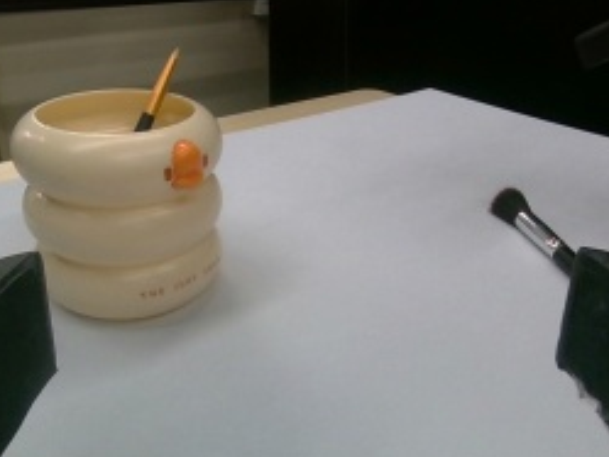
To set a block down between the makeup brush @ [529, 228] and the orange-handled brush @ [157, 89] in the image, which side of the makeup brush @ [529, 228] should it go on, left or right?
Left
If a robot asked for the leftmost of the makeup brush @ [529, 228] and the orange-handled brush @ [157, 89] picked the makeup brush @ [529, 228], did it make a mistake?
Yes
